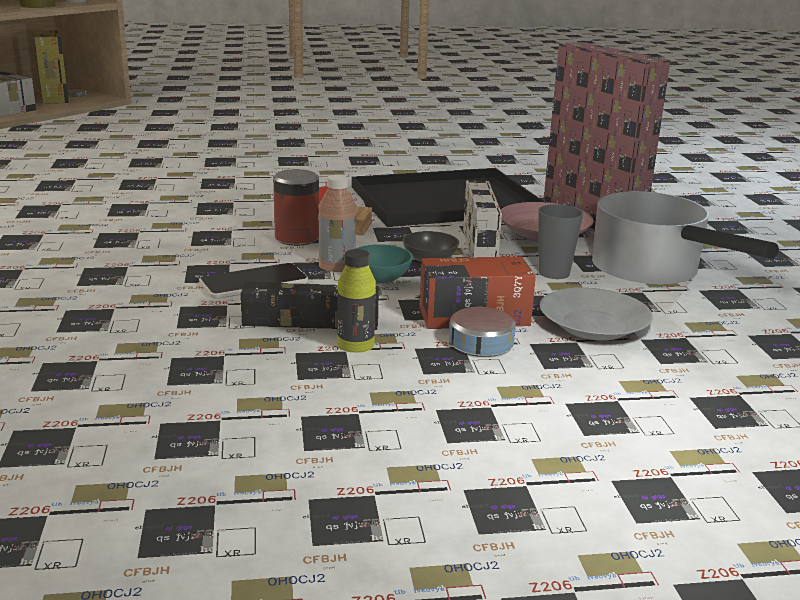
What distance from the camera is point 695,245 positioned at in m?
1.398

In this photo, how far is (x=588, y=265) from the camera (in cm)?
146.5

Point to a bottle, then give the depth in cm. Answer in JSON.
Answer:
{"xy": [356, 303], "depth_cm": 113.9}

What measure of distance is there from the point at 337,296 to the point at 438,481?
36.3 cm

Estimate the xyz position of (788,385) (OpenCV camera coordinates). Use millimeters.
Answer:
(475, 104, 1125)

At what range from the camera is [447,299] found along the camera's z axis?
4.006ft

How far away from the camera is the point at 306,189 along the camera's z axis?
4.812 feet

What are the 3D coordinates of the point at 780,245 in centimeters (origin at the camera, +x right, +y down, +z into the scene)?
(65.2, -9.3, 157.7)

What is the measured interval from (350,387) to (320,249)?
375mm

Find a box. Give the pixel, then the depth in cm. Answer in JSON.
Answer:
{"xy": [603, 124], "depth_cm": 155.1}

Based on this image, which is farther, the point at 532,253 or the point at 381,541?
the point at 532,253

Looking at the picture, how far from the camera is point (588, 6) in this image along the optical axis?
4012mm

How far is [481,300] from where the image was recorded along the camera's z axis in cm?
122.8

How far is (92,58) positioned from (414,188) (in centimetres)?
111.8

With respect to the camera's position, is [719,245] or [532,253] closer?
[719,245]

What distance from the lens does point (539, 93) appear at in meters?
2.694

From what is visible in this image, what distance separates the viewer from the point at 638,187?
5.074 feet

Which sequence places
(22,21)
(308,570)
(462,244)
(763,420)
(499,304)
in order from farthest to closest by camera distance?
(22,21) > (462,244) > (499,304) > (763,420) > (308,570)

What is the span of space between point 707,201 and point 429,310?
823mm
